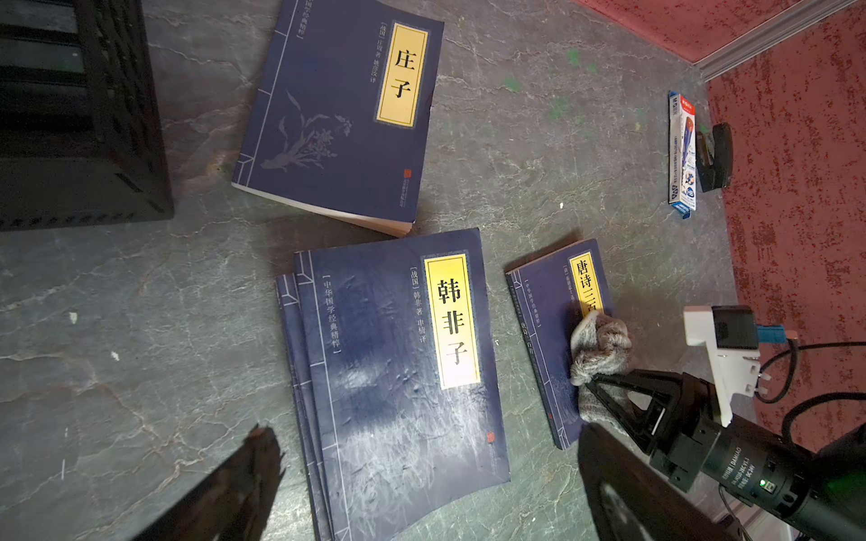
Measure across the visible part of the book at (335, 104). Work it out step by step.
Physical size ~ 13.1 cm
Opposite edges: (259, 83), (427, 130)
Apparent size = sqrt((427 - 259)**2 + (130 - 83)**2) = 174 px
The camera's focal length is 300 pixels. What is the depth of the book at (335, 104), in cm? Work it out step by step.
Depth = focal length * physical size / apparent size = 300 * 13.1 / 174 = 22.6 cm
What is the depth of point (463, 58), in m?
0.328
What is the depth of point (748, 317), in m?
0.255
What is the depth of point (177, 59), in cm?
21.1
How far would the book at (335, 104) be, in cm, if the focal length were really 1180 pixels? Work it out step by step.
Depth = focal length * physical size / apparent size = 1180 * 13.1 / 174 = 88.8 cm
